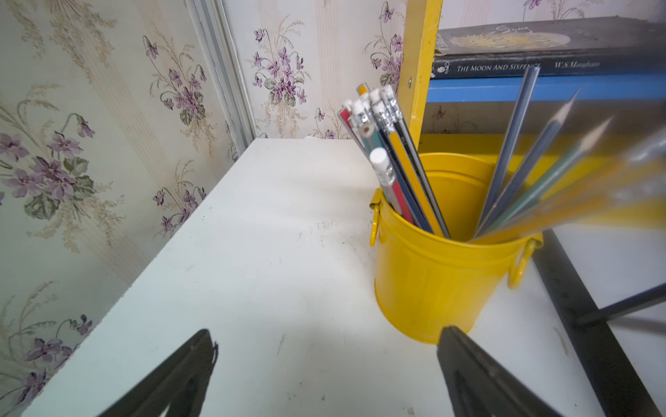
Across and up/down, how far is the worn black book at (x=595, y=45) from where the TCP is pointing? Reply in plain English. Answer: To point right at the worn black book at (x=595, y=45), I need to shift 23.3 cm right and 11.3 cm up.
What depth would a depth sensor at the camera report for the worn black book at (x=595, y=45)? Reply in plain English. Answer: Seen from the camera, the worn black book at (x=595, y=45) lies at a depth of 20.4 cm.
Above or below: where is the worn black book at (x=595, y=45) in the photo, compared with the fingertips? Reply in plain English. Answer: In the photo, the worn black book at (x=595, y=45) is above the fingertips.
